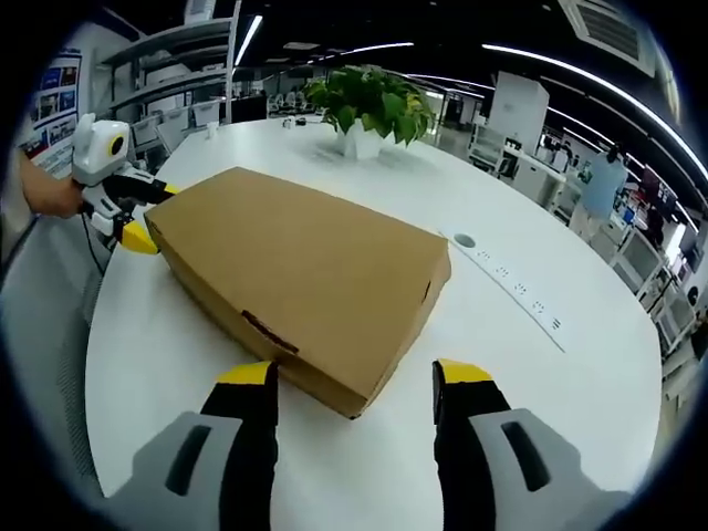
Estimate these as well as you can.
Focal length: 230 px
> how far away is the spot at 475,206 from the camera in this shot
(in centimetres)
Roughly 49.9 cm
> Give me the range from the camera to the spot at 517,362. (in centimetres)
Roughly 20.0 cm
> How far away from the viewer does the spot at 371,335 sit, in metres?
Roughly 0.113 m
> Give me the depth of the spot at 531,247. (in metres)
Roughly 0.397 m
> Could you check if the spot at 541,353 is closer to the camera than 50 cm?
Yes
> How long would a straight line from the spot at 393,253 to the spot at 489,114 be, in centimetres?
Roughly 597.9 cm
